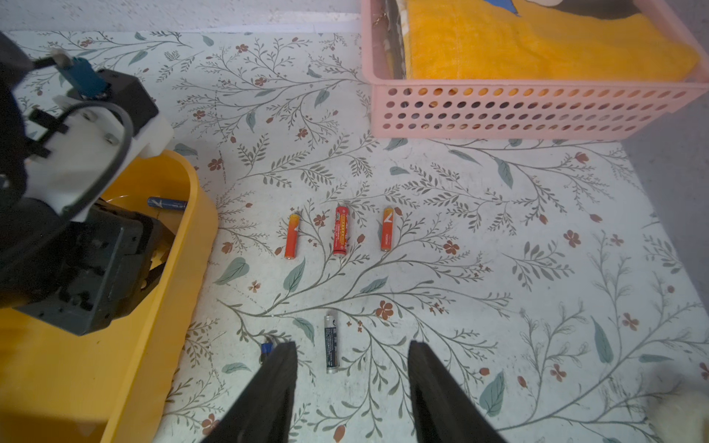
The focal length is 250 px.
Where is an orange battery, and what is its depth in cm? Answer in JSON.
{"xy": [291, 240], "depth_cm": 24.9}
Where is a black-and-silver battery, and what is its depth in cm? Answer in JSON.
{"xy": [331, 326], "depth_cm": 21.8}
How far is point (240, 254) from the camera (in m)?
0.252
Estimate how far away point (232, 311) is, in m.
0.231
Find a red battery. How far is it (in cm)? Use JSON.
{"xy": [341, 213], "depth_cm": 25.6}
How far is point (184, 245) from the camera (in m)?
0.195
